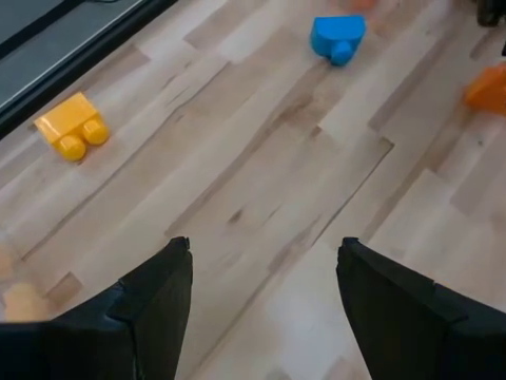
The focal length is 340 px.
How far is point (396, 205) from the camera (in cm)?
39.0
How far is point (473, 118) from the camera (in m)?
0.429
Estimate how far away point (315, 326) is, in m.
0.346
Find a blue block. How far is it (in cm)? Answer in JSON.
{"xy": [337, 38], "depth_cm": 42.9}
